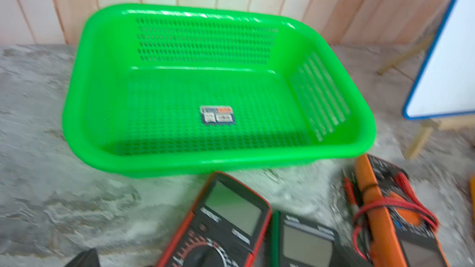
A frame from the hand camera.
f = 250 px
Q: Estimate the vertical offset, in the gripper frame, from the end-effector axis to the orange multimeter at (407, 257). Answer in a sentence.
A: Relative to where the jaws point in the wrist view, the orange multimeter at (407, 257) is 16.1 cm down.
Q: Am I, at my fingertips, closer than 30 cm to the orange-cased black-faced multimeter at (210, 254)? (yes/no)
A: yes
Q: Give me the side offset to the orange multimeter at (407, 257), measured from the fingertips. Answer in a sentence.
A: The left/right gap between the gripper fingers and the orange multimeter at (407, 257) measures 21.2 cm right.
Q: How far away along the pointing direction is the orange multimeter at (407, 257) from the gripper fingertips? Answer in a sentence.
A: Along the gripper's pointing direction, the orange multimeter at (407, 257) lies ahead of the fingertips by 11.4 cm.
Q: Do you know how far the fingertips are from the bright green perforated plastic basket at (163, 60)? Answer in a sentence.
A: From the end effector fingertips to the bright green perforated plastic basket it is 37.6 cm.
